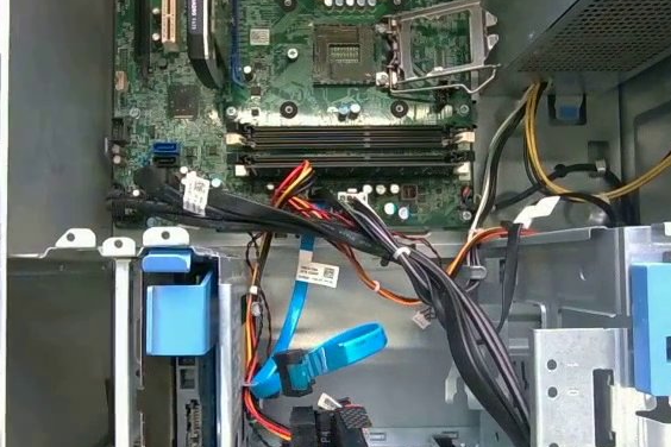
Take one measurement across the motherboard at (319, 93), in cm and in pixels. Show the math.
Physical size ≈ 24.4 cm
Endpoints: (114, 93), (471, 93)
Size in pixels = 471 - 114 = 357 px
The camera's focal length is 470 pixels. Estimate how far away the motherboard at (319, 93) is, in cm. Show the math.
Depth = focal length · physical size / size in pixels = 470 · 24.4 / 357 = 32.1 cm
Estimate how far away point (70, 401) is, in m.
0.260
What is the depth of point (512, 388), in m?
0.211
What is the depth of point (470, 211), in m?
0.317
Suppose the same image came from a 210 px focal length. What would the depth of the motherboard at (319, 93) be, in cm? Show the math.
Depth = focal length · physical size / size in pixels = 210 · 24.4 / 357 = 14.4 cm
